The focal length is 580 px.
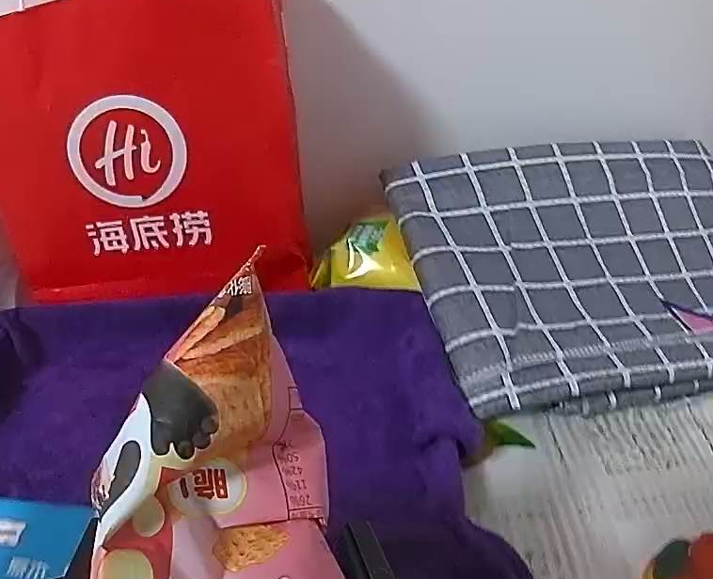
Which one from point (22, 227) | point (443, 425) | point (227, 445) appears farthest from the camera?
point (22, 227)

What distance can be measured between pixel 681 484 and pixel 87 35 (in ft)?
1.54

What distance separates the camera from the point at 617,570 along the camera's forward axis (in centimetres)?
26.8

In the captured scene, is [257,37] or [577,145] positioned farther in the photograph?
[577,145]

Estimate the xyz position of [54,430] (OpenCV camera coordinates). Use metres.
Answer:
(-0.205, 0.094, 0.347)

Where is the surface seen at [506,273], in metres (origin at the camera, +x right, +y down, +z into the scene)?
(0.111, -0.014, 0.420)

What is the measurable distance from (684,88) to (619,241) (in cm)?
19.7

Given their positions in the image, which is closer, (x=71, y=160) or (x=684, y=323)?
(x=71, y=160)

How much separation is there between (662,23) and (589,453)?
400 mm

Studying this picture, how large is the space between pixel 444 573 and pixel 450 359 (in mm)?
151

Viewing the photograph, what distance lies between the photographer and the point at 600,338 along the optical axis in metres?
0.38

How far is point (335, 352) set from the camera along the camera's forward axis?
413mm

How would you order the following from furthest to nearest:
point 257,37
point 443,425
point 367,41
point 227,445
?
point 367,41, point 257,37, point 443,425, point 227,445

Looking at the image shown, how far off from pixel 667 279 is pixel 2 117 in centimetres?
52.0

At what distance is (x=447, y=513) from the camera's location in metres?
0.26

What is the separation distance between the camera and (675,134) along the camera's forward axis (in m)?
0.51

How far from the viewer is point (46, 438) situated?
0.34 metres

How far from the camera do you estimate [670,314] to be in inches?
16.12

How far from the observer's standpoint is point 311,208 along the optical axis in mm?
518

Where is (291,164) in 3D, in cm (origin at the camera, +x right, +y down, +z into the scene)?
(-4.2, -8.6, 39.0)

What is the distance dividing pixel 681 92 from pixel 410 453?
0.45 metres

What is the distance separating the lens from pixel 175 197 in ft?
1.27

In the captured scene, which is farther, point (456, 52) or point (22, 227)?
point (456, 52)
